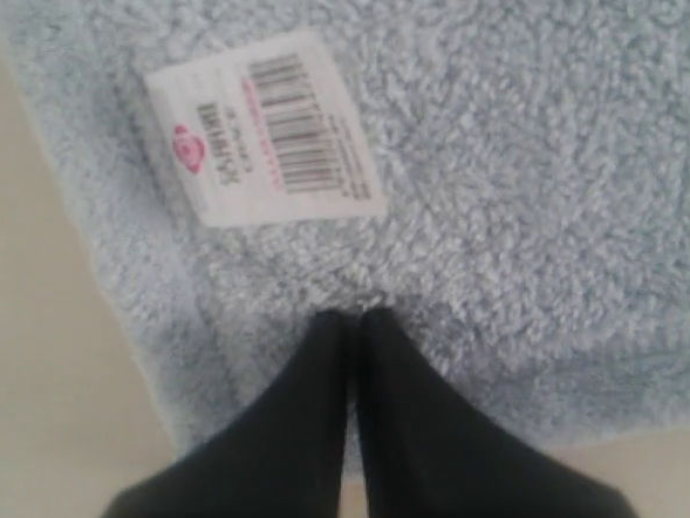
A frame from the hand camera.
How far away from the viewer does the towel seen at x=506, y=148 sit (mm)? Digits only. 105
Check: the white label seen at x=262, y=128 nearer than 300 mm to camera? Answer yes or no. Yes.
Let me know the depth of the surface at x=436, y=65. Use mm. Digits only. 101
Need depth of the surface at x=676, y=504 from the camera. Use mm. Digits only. 132
